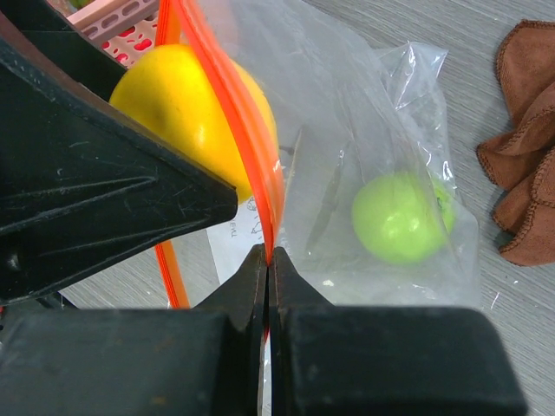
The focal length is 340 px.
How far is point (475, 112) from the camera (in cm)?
32.1
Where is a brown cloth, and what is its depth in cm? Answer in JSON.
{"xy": [517, 159], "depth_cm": 29.9}
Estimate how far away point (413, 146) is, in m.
0.320
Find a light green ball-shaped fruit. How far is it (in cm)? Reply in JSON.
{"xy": [395, 224], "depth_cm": 29.1}
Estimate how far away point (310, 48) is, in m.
0.347
